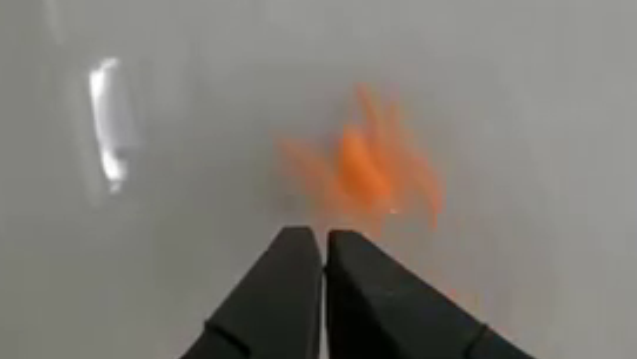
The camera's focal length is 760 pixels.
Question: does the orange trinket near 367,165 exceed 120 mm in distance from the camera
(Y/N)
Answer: Y

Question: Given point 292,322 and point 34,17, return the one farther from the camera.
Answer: Point 34,17

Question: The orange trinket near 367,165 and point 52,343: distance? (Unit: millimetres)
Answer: Roughly 73 mm

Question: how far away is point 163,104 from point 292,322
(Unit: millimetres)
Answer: Roughly 87 mm

